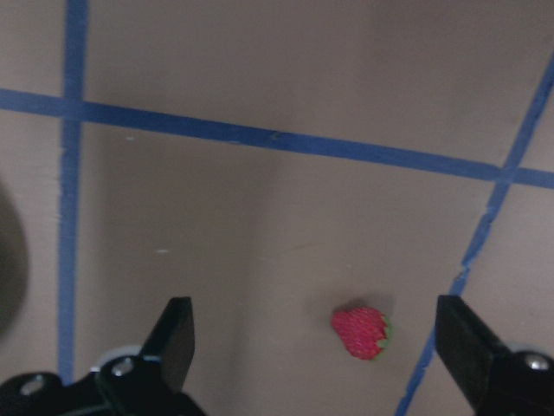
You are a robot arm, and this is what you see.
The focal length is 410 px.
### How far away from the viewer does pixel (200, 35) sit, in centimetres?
19.0 centimetres or so.

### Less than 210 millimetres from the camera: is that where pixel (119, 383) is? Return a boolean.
true

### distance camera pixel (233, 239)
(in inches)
It's about 9.3 inches away.

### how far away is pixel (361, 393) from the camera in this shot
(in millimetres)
It's 300 millimetres away.

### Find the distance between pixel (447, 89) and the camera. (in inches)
8.3 inches from the camera.

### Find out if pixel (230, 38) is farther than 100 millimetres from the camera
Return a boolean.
true

